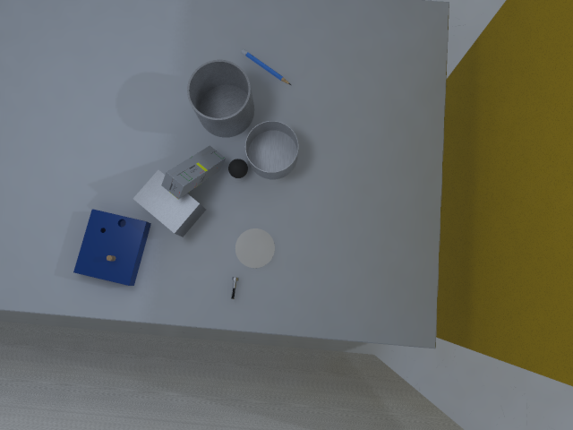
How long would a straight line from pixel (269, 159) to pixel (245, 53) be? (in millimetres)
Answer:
257 mm.
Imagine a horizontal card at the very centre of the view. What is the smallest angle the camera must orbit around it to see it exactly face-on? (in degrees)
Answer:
8 deg.
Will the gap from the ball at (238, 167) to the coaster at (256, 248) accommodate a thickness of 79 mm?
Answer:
Yes.
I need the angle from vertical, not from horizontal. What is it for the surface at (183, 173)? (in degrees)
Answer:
48 deg.
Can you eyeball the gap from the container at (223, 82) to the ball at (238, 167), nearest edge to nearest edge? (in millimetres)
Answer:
59 mm.
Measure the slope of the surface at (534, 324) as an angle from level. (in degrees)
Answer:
90 deg.
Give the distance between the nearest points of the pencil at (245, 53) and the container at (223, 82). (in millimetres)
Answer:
65 mm.
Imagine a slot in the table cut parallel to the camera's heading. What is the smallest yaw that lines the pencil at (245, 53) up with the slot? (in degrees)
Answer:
50 deg.
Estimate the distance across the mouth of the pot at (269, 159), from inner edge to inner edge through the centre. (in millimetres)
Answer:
110 mm.
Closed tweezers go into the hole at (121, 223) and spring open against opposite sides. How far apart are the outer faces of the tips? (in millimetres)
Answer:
17 mm.
